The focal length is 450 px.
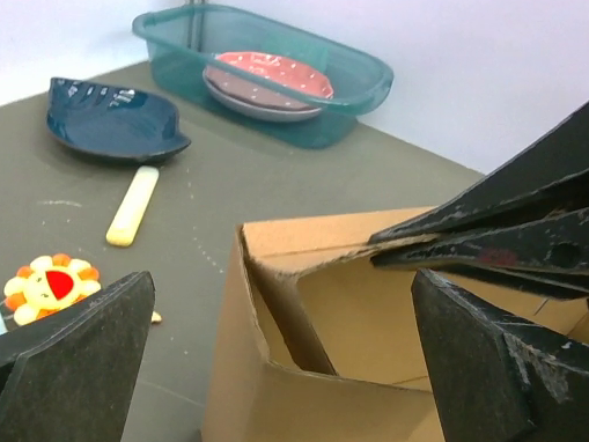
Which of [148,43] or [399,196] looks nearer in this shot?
[399,196]

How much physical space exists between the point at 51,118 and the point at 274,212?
0.885 feet

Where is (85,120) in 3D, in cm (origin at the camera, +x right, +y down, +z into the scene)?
(-25.1, -12.0, 53.0)

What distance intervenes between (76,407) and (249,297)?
0.076m

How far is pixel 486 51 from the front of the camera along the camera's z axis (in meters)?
0.647

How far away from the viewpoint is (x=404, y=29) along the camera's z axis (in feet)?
2.249

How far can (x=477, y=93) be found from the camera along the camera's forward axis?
67.8cm

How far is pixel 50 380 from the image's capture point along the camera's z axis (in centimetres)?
8.4

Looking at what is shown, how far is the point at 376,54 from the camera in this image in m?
0.723

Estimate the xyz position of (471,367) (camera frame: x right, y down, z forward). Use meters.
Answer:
(0.040, 0.034, 0.104)

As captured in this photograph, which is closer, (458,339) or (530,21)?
(458,339)

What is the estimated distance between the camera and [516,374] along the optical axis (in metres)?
0.084

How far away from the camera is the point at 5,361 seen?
0.074 metres

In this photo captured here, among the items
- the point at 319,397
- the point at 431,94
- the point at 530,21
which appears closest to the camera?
the point at 319,397

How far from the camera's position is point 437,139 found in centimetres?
73.8

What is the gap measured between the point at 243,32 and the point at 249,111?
0.808ft

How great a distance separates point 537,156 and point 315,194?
15.83 inches

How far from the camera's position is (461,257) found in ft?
0.521

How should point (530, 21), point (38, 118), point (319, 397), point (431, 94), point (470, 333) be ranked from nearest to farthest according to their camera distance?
point (470, 333)
point (319, 397)
point (38, 118)
point (530, 21)
point (431, 94)

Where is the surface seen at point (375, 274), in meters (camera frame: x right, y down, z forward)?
(0.041, 0.027, 0.230)

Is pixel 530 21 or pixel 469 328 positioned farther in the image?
pixel 530 21

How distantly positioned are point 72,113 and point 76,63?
0.167 meters

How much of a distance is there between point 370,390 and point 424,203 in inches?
17.75
